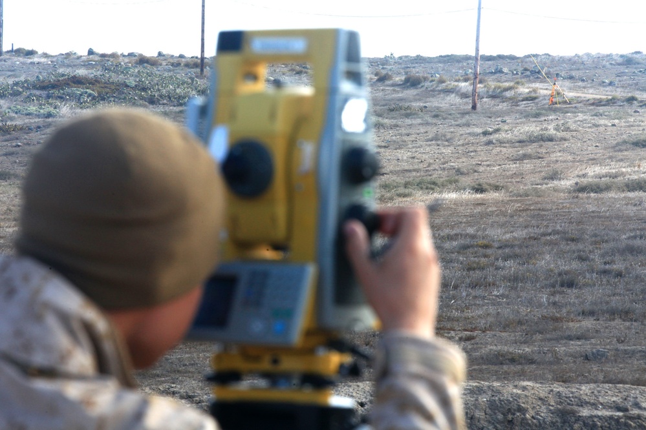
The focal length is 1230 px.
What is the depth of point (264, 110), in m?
1.30
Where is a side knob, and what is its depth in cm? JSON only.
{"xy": [248, 168], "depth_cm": 127.5}
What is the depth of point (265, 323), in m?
1.23
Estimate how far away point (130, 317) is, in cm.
101.7
